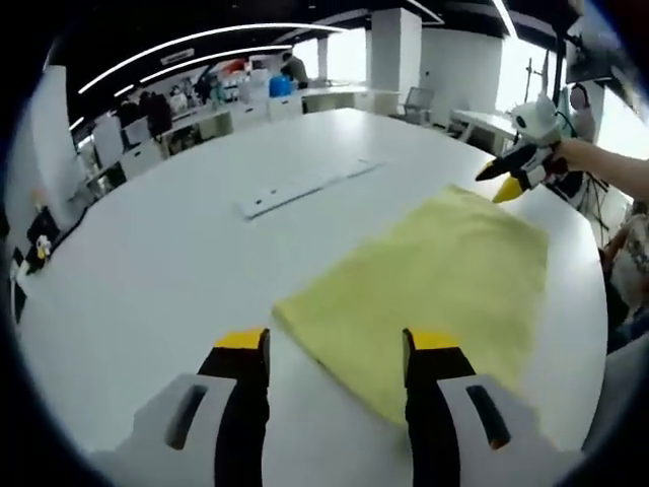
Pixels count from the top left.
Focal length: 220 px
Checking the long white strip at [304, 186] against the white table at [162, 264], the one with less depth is the white table.
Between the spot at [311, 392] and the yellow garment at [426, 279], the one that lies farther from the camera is the yellow garment at [426, 279].
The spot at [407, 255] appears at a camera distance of 232 mm.
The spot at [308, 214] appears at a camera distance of 297 mm.
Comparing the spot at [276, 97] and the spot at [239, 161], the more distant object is the spot at [276, 97].
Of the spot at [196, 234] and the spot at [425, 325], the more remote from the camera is the spot at [196, 234].
